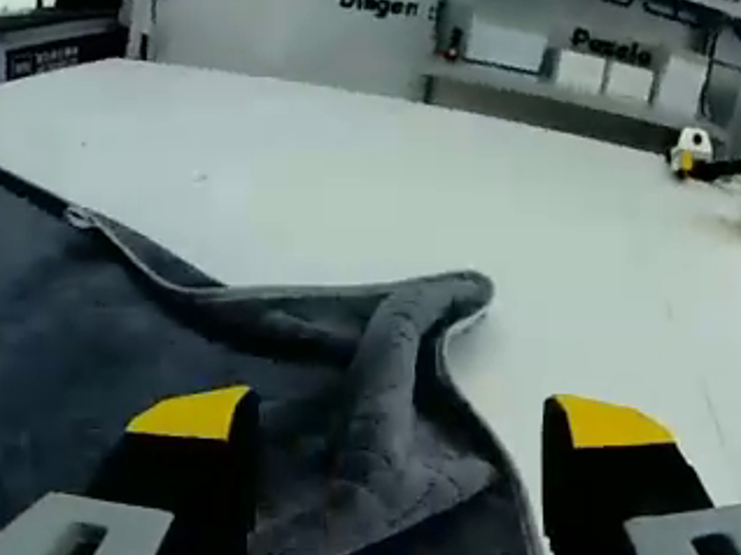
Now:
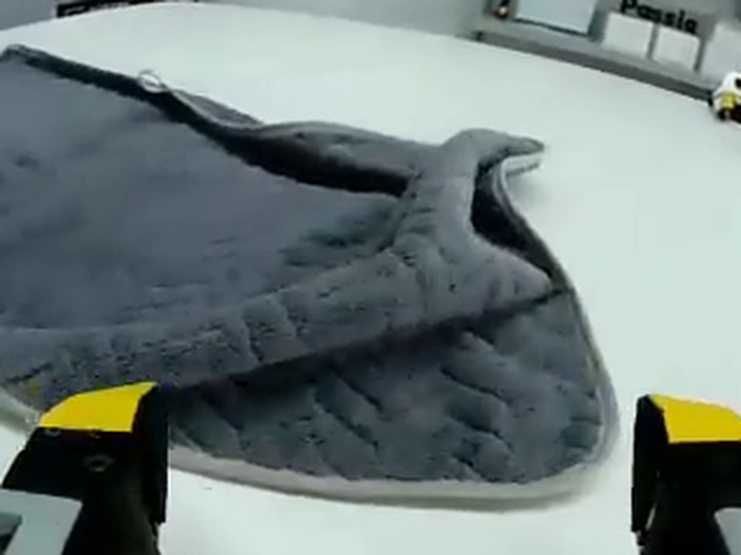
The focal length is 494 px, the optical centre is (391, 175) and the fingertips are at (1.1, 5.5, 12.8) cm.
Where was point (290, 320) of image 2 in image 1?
out of view
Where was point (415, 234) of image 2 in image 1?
[361, 450]
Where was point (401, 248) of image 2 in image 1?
[347, 467]
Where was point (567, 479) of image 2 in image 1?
out of view
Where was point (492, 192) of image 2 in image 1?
[435, 370]
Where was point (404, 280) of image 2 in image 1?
[352, 512]
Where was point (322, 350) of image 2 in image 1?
out of view
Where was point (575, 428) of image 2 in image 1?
out of view
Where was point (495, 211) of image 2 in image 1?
[437, 390]
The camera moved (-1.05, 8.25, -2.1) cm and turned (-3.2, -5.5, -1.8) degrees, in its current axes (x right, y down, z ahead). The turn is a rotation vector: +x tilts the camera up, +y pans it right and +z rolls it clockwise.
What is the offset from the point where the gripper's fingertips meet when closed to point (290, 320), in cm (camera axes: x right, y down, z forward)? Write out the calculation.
Same point in image 1: out of view, so can't triangulate
Estimated depth: about 16.1 cm
Right of the camera: about -3.4 cm
Down from the camera: about 5.0 cm
Offset = (right, down, depth) - fingertips = (-3.4, 5.0, 16.1) - (1.1, 5.5, 12.8) = (-4.5, -0.5, 3.3) cm
If I closed now, would that point be between the fingertips? no
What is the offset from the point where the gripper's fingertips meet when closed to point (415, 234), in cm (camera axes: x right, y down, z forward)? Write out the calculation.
Same point in image 1: (361, 450)
Lens distortion: too large to triangulate
Estimated depth: about 19.5 cm
Right of the camera = (x - centre x) * depth / focal length = (415 - 391) * 19.5 / 494 = 0.9 cm
Down from the camera = (y - centre y) * depth / focal length = (234 - 175) * 19.5 / 494 = 2.3 cm
Offset = (right, down, depth) - fingertips = (0.9, 2.3, 19.5) - (1.1, 5.5, 12.8) = (-0.2, -3.2, 6.7) cm
If I closed now, would that point be between the fingertips? no
